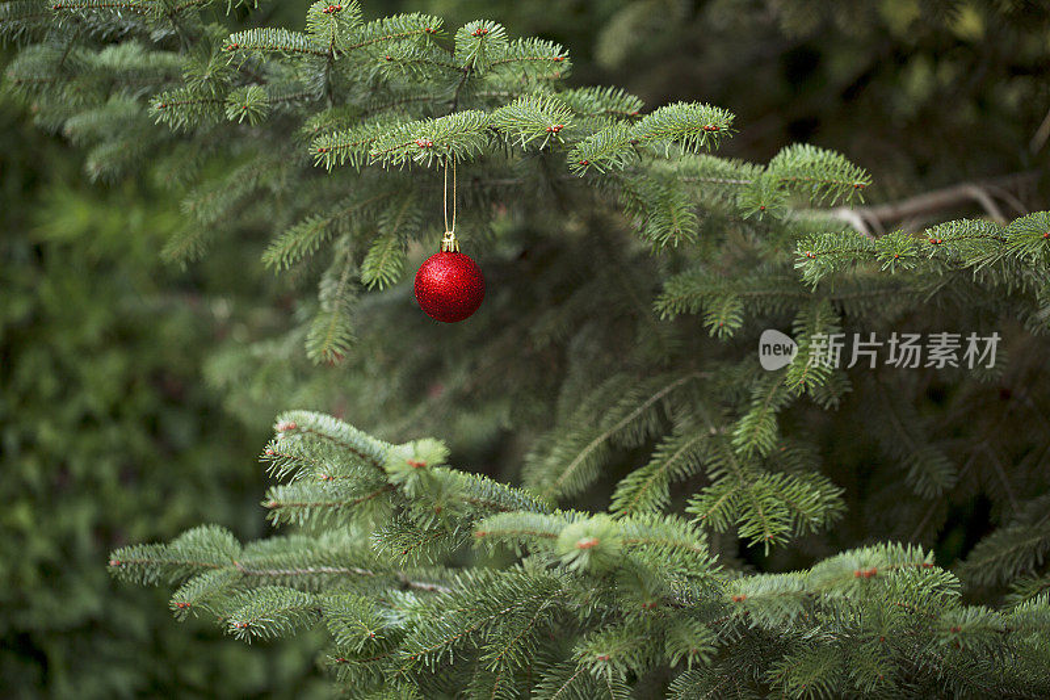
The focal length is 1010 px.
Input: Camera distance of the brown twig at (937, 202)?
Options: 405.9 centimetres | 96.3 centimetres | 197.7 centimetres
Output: 96.3 centimetres
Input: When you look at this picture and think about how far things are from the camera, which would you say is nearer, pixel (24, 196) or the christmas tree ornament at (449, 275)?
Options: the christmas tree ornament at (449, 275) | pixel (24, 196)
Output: the christmas tree ornament at (449, 275)
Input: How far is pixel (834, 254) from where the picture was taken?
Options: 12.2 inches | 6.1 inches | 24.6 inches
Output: 24.6 inches
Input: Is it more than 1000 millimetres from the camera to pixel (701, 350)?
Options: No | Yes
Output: No
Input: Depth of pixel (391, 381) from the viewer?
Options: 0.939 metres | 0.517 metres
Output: 0.939 metres
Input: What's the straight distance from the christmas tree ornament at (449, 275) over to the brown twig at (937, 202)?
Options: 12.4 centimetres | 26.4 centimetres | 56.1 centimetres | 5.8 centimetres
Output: 56.1 centimetres
